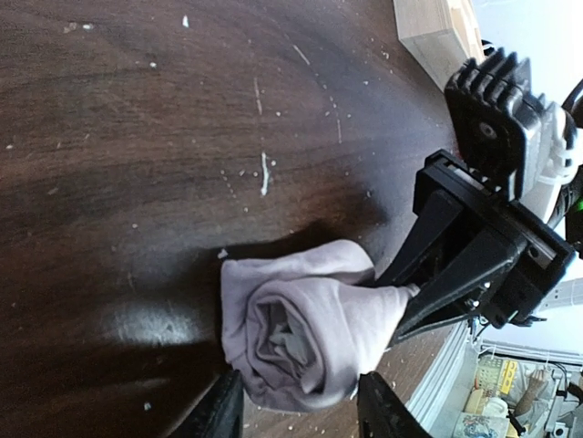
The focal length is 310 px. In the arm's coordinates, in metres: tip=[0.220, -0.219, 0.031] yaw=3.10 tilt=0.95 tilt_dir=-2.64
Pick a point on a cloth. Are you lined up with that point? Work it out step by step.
Cloth: pixel (304, 330)
Where the gripper would land if lowered straight down: (302, 384)
Error right in the image ≈ -0.001 m
Error up in the image ≈ 0.020 m
Image right, in the arm's axes = (cos(yaw), sin(yaw)) = (cos(3.10), sin(3.10)) = (-0.999, 0.042)
Image up, in the arm's axes = (-sin(yaw), cos(yaw)) = (-0.042, -0.999)
Move = error right · image right + error up · image up = -0.001 · (-0.999, 0.042) + 0.020 · (-0.042, -0.999) = (0.000, -0.020) m
New position = tip + move = (0.220, -0.219) + (0.000, -0.020) = (0.220, -0.239) m
Length of the move = √(0.000² + (-0.020)²) = 0.02000 m
Lined up (within 0.02 m)? 0.02000 ≥ 0.02, so no
